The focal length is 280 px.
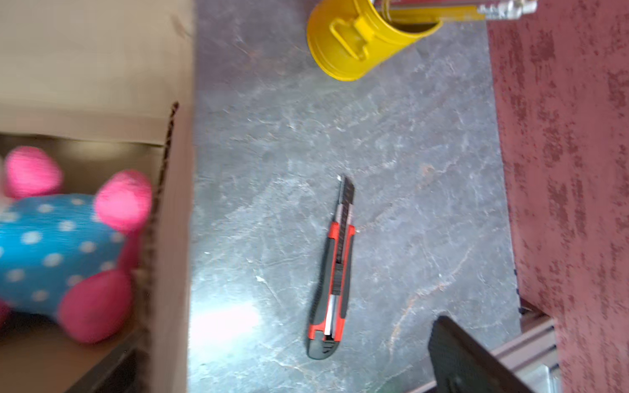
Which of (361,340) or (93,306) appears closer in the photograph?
(93,306)

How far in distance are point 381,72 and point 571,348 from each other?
1.616 ft

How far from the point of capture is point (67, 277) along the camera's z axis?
176 mm

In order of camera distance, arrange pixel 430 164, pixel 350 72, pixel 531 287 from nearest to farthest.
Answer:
pixel 350 72
pixel 430 164
pixel 531 287

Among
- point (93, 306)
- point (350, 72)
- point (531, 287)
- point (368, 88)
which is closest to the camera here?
point (93, 306)

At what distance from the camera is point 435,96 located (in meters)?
0.389

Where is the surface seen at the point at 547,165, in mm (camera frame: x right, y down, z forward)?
(347, -46, 452)

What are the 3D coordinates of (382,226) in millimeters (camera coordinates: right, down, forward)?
(84, 34, 367)

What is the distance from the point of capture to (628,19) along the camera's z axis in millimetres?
343

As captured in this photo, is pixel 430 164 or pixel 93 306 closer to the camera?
pixel 93 306

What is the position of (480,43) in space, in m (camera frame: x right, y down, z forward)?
(0.239, -0.208, 0.416)

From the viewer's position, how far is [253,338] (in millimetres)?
311

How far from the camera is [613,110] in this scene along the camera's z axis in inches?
14.67

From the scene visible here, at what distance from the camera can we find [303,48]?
313mm

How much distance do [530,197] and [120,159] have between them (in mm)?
576

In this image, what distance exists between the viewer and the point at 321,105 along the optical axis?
12.81 inches

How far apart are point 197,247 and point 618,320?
0.548 meters

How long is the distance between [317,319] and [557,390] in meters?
0.454

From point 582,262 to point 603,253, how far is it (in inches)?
1.19

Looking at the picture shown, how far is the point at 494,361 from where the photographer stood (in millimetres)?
79

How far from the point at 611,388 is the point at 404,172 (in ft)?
1.359

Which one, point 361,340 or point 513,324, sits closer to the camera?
point 361,340

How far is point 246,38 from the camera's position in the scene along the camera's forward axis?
0.287 meters
